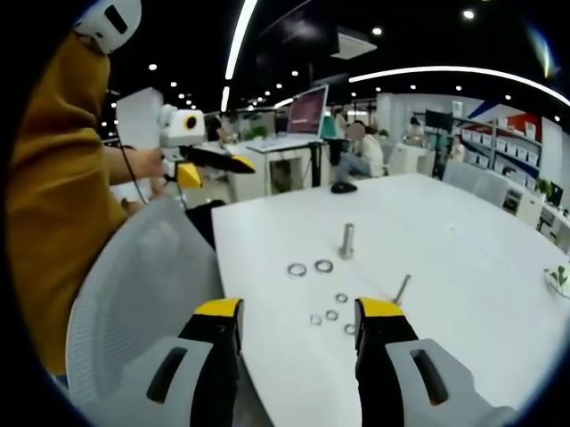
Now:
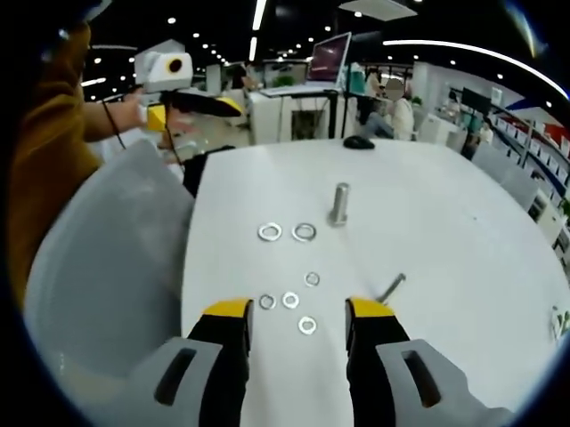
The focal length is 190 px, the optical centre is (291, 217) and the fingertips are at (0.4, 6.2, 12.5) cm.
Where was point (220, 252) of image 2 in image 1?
[258, 291]
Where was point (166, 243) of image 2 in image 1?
[198, 293]
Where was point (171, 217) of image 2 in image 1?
[198, 269]
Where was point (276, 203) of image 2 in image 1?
[292, 247]
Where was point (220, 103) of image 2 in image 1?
[234, 161]
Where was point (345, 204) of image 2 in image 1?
[351, 240]
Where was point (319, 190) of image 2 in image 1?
[323, 232]
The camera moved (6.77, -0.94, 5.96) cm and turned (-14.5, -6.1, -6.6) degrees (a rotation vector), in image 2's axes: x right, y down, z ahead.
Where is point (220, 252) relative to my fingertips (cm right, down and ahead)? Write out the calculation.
Same point in image 1: (258, 291)
Lens distortion: small
Corrected for the turn = (258, 291) rotated by (14.5, 6.1, 6.6) degrees = (275, 236)
Shift in x = 275 - 220 = 55 px
Pixels from centre = 275 - 291 = -16 px
Depth = (focal length × move right - pixels from centre × move ahead) / shift = (190 × 6.77 - (-16) × 5.96) / 55 = (1286.3 - (-95.36)) / 55 = 1381.66 / 55 = 25.1 cm
Right of the camera ≈ -10.0 cm
Down from the camera ≈ 5.0 cm
From the fingertips = (right, down, depth) - fingertips = (-10.0, 5.0, 25.1) - (0.4, 6.2, 12.5) = (-10.4, -1.2, 12.6) cm
Would closing now pinch that exact spot? no
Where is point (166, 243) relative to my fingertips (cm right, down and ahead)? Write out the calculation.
Same point in image 1: (198, 293)
Lens distortion: too large to triangulate
Estimated depth ≈ 23.9 cm
Right of the camera ≈ -18.9 cm
Down from the camera ≈ 4.0 cm
From the fingertips = (right, down, depth) - fingertips = (-18.9, 4.0, 23.9) - (0.4, 6.2, 12.5) = (-19.3, -2.2, 11.4) cm
Would closing now pinch that exact spot? no
